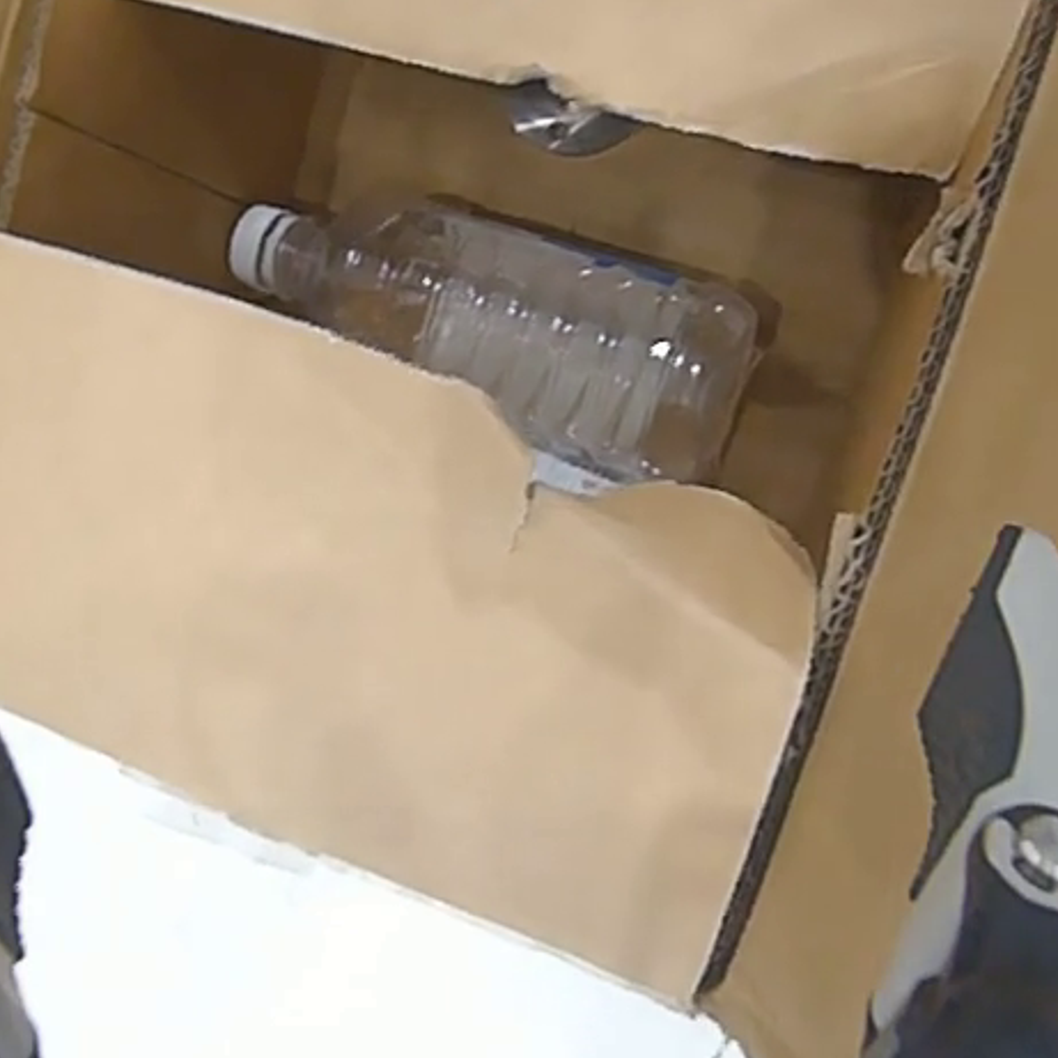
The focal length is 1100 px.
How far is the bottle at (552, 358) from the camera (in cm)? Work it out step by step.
True span ≈ 18.8 cm
Endpoints: (233, 266), (735, 412)
Apparent span = √((735 − 233)² + (412 − 266)²) = 523 px
Depth = focal length × true span / apparent span = 1100 × 18.8 / 523 = 39.5 cm
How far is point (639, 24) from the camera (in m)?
0.268
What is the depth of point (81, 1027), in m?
0.438
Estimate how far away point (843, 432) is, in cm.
36.3
